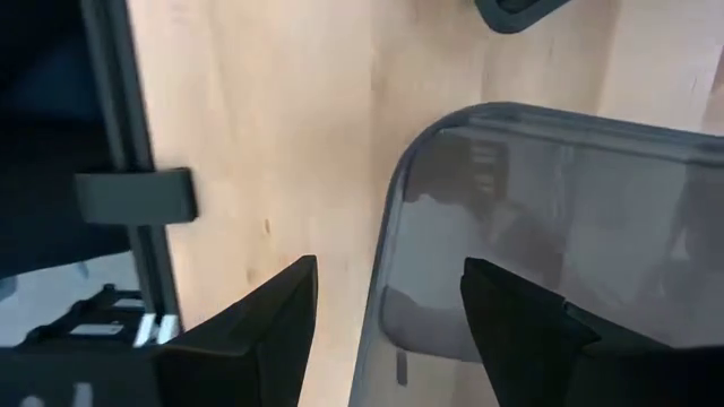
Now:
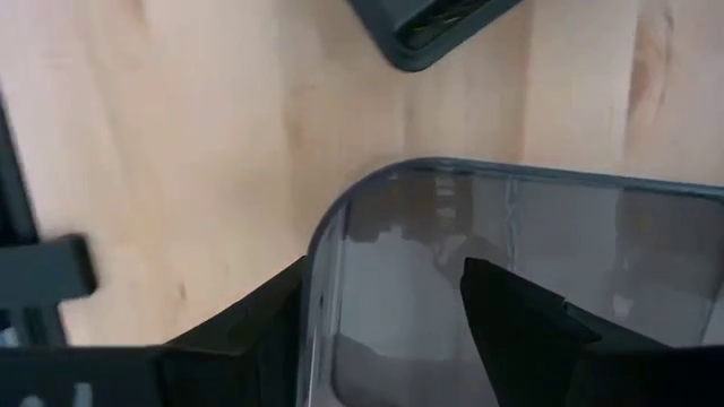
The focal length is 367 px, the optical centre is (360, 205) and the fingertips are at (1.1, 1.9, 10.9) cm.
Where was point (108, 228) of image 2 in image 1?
[211, 165]
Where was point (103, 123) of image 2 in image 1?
[215, 72]
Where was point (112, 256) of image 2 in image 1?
[212, 188]
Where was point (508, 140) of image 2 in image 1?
[584, 102]
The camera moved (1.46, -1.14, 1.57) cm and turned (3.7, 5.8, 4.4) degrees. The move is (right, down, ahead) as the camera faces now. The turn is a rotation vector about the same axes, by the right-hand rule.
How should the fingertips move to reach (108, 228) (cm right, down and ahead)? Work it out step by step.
In image 1: (211, 165)
Lens distortion: small
With the camera's turn undone = (211, 165) rotated by (-3.7, -5.8, -4.4) degrees = (165, 201)
Disparity in x = 165 − 108 = 57 px
Pixels from centre = 165 − 360 = -195 px
Depth = (focal length × move right − pixels from centre × move ahead) / disparity = (367 × 1.46 − (-195) × 1.57) / 57 = (535.82 − (-306.15)) / 57 = 841.97 / 57 = 14.8 cm
Right of the camera ≈ -10.3 cm
Down from the camera ≈ 1.0 cm
Offset = (right, down, depth) − fingertips = (-10.3, 1.0, 14.8) − (1.1, 1.9, 10.9) = (-11.4, -0.9, 3.9) cm
Between the fingers? no
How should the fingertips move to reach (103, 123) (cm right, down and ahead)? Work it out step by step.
In image 1: (215, 72)
Lens distortion: small
With the camera's turn undone = (215, 72) rotated by (-3.7, -5.8, -4.4) degrees = (164, 106)
Disparity in x = 164 − 103 = 61 px
Pixels from centre = 164 − 360 = -196 px
Depth = (focal length × move right − pixels from centre × move ahead) / disparity = (367 × 1.46 − (-196) × 1.57) / 61 = (535.82 − (-307.72)) / 61 = 843.54 / 61 = 13.8 cm
Right of the camera = (x − centre x) × depth / focal length = (103 − 360) × 13.8 / 367 = -9.7 cm
Down from the camera = (y − centre y) × depth / focal length = (123 − 205) × 13.8 / 367 = -3.1 cm
Offset = (right, down, depth) − fingertips = (-9.7, -3.1, 13.8) − (1.1, 1.9, 10.9) = (-10.8, -5.0, 2.9) cm
Between the fingers? no
